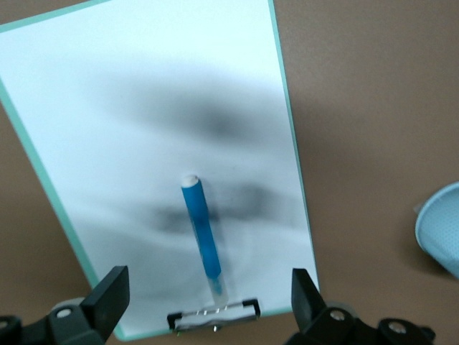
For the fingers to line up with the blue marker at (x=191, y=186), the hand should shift 0.8 in to the left.
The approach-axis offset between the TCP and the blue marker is 2.8 in.
